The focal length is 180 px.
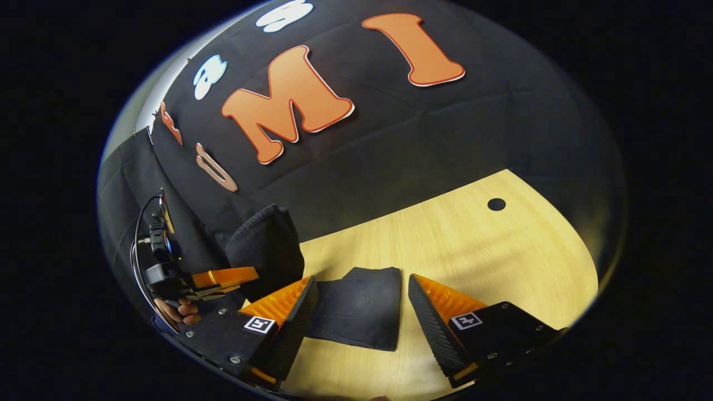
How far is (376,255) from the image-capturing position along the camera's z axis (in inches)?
18.94

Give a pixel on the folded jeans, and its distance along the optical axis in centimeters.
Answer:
[359, 306], 31.4 centimeters

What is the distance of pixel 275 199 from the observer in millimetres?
619

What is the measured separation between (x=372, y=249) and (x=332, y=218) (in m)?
0.216

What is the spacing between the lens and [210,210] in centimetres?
74.4

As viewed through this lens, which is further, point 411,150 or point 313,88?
point 411,150

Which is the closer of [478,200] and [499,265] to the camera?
[499,265]

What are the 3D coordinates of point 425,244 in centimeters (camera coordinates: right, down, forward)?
(17.4, 11.3, 42.2)

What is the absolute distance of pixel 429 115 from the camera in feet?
1.204

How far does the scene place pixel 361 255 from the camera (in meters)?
0.513

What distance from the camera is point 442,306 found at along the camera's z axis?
8.7 cm

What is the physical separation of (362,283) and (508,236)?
0.353m

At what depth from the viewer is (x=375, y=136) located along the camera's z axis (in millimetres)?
424

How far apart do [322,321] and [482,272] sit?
14.35 inches

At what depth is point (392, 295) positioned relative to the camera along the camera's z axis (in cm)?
32.1

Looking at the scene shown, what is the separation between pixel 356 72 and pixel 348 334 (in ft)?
2.129

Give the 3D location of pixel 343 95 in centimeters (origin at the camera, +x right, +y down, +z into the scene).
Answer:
(-3.4, -29.7, 35.0)
